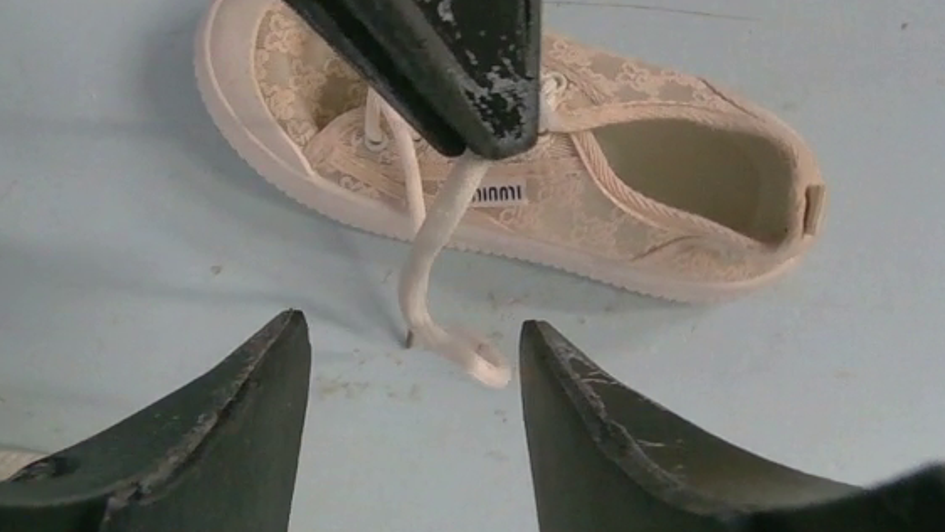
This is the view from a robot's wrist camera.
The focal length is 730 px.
the shoe at <658, 199> left/right of gripper = right
end effector advance needed to reach the shoe at <658, 199> (centimeters) = 8.8
end effector lateral offset to the thin dark scratch at <559, 2> (centimeters; positive means left) = -6.4
remaining end effector advance to the thin dark scratch at <559, 2> (centimeters) = 19.9
